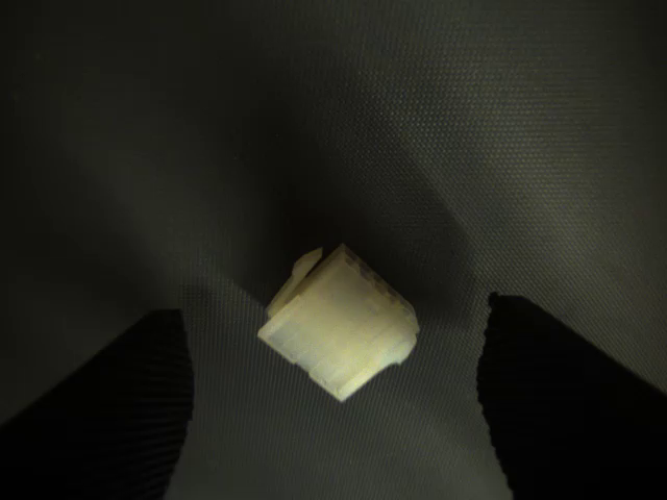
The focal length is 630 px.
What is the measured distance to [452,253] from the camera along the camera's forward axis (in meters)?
0.140

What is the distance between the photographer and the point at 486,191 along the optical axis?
135mm

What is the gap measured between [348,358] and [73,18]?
0.085m

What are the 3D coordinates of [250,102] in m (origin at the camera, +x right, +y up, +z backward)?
(-0.017, 0.030, -0.128)

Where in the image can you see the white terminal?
(339,320)

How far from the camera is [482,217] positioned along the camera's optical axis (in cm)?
13.8

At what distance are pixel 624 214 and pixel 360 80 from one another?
0.210 ft

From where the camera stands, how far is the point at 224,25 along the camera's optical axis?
123 mm

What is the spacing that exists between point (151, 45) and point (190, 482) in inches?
4.14

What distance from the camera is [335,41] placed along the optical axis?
0.124 metres

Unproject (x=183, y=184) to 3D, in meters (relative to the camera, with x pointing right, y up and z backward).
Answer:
(-0.032, 0.014, -0.134)

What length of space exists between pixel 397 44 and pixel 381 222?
37mm

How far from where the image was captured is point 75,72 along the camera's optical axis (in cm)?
12.5

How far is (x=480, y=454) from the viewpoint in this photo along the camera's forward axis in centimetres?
16.0

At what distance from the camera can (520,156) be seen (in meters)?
0.133
